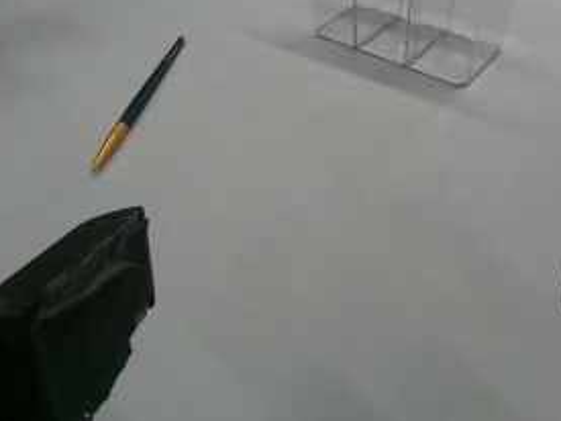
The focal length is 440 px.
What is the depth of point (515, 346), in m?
0.17
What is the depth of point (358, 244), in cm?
20.9
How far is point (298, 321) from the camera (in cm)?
18.6
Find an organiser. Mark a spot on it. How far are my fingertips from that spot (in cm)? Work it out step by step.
Where the fingertips would meet: pixel (350, 238), depth ≈ 11.2 cm
Organiser: pixel (417, 13), depth ≈ 26.4 cm
Forward = object depth - fingertip depth = 26.4 - 11.2 = 15.2 cm
Right of the fingertips ≈ 5.3 cm
Down from the fingertips ≈ -12.3 cm
Total distance = √(forward² + right² + down²) = √(15.2² + 5.3² + (-12.3)²) = 20.3 cm
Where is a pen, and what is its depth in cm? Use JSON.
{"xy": [139, 101], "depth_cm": 29.1}
